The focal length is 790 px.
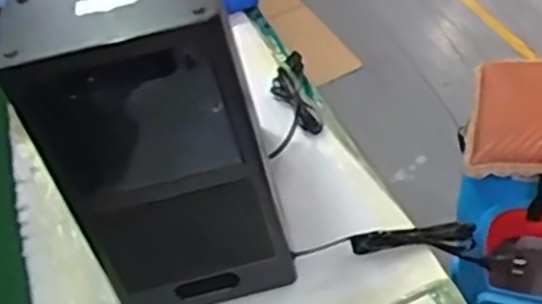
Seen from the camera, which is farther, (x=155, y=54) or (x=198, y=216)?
(x=198, y=216)

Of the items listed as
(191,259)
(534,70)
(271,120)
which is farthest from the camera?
(534,70)

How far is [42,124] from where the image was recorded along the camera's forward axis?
2.391 ft

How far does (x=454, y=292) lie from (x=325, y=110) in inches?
14.27

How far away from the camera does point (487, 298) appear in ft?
4.814

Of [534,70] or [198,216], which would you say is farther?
[534,70]

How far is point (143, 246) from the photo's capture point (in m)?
0.823

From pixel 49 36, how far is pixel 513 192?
0.887m

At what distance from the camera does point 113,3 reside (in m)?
0.734

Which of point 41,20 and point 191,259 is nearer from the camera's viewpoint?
point 41,20

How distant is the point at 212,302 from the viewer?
2.935 feet

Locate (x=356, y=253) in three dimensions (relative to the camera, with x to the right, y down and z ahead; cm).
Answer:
(9.7, 11.6, 90.0)

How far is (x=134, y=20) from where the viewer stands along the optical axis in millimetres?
697

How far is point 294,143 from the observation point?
1069 mm

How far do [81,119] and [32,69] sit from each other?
63mm

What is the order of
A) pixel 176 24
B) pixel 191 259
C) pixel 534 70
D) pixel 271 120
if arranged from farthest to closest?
pixel 534 70
pixel 271 120
pixel 191 259
pixel 176 24

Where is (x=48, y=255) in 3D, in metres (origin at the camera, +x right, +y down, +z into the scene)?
(-0.276, 0.130, 1.030)

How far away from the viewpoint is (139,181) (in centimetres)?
77.9

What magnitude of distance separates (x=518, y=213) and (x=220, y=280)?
66.6 centimetres

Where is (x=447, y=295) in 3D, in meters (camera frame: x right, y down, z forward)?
(0.194, 0.158, 0.854)

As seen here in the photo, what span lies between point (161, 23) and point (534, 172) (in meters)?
0.783

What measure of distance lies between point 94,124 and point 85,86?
1.66 inches

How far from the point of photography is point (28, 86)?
27.59 inches
